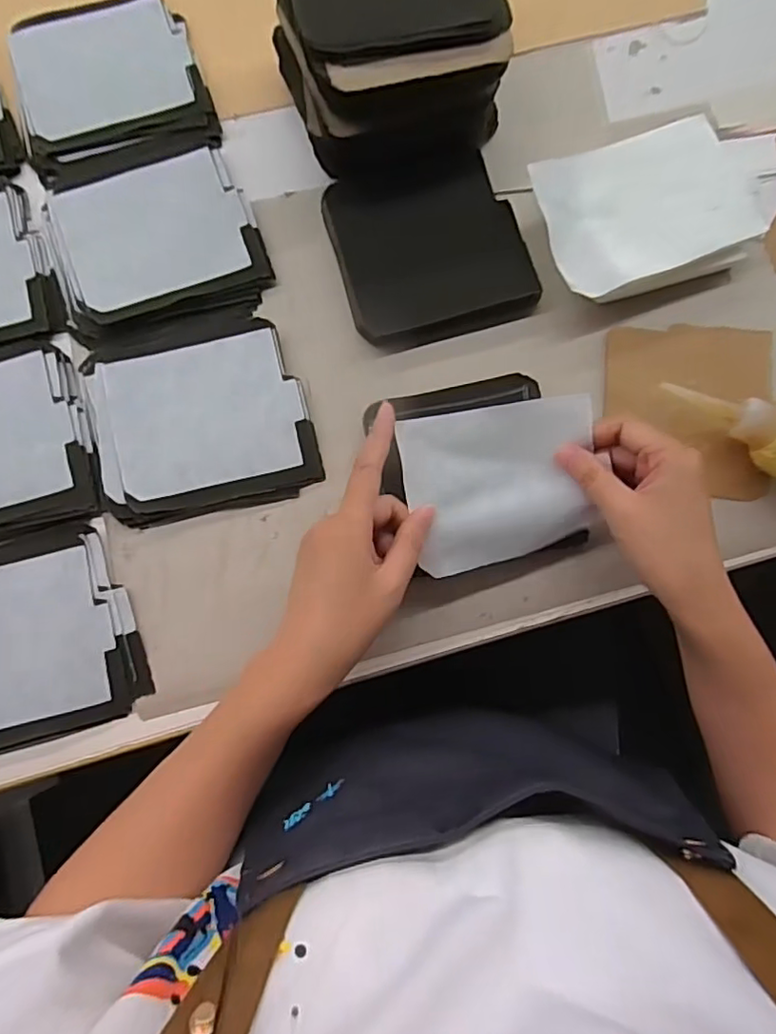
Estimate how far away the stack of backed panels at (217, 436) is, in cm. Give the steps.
Endpoints: (95, 441), (305, 398)
Actual span ≈ 15.5 cm
Apparent span = √((305 - 95)² + (441 - 398)²) = 214 px
Focal length ≈ 590 px
Depth = focal length · actual span / apparent span = 590 · 15.5 / 214 = 42.7 cm
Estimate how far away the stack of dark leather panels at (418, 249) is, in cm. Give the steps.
Endpoints: (340, 274), (518, 226)
Actual span ≈ 14.1 cm
Apparent span = √((518 - 340)² + (274 - 226)²) = 184 px
Depth = focal length · actual span / apparent span = 590 · 14.1 / 184 = 45.2 cm
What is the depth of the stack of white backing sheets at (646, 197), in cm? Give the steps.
Endpoints: (548, 240), (749, 181)
Actual span ≈ 15.9 cm
Apparent span = √((749 - 548)² + (240 - 181)²) = 209 px
Depth = focal length · actual span / apparent span = 590 · 15.9 / 209 = 44.9 cm
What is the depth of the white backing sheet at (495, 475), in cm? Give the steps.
Endpoints: (401, 472), (592, 442)
Actual span ≈ 12.5 cm
Apparent span = √((592 - 401)² + (472 - 442)²) = 193 px
Depth = focal length · actual span / apparent span = 590 · 12.5 / 193 = 38.2 cm
